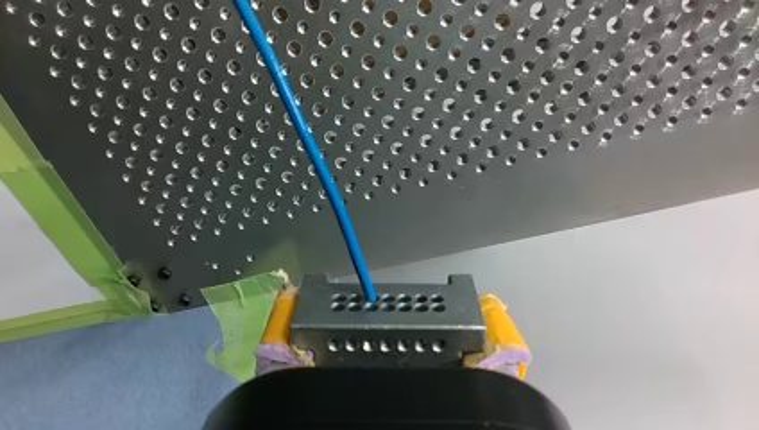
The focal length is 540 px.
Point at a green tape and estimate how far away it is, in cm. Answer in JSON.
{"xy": [240, 300], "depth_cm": 45.0}
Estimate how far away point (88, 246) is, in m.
0.423
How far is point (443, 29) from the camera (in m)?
0.312
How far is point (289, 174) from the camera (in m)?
0.380
